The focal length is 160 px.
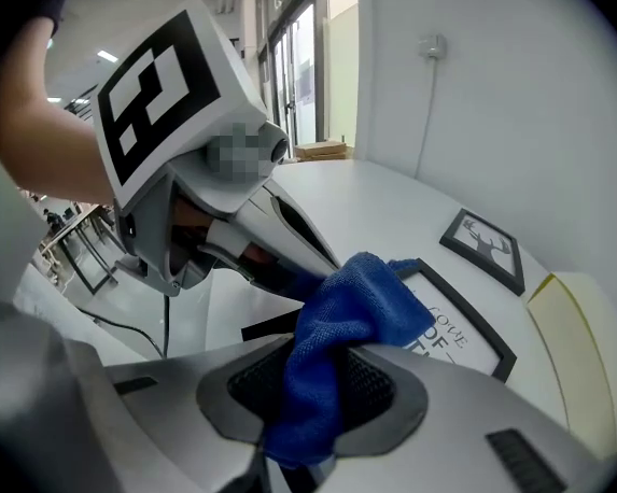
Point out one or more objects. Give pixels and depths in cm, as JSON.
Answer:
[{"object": "bunched blue microfibre cloth", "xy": [356, 300], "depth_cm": 9.4}]

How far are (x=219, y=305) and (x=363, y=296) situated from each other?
0.465 feet

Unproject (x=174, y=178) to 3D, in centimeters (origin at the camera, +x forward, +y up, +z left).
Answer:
(5.2, 2.8, 5.3)

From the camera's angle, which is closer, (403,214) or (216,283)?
(216,283)

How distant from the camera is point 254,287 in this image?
6.54 inches

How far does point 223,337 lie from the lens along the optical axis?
124 mm

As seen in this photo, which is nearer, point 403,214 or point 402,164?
point 403,214

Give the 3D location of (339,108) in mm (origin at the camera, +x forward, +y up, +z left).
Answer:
(1226, 1270, -274)

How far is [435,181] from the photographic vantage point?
1.566ft

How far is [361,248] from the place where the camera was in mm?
210

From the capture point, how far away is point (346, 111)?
115.9 cm

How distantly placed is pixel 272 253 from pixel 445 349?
0.152m

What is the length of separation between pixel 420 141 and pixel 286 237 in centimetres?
69.9

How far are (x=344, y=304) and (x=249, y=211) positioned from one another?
7.5 cm

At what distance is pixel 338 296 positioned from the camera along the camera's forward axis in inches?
3.82

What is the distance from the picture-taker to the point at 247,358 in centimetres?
6.3

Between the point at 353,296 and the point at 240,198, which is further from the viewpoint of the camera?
the point at 353,296

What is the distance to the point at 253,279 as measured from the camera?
8.8cm
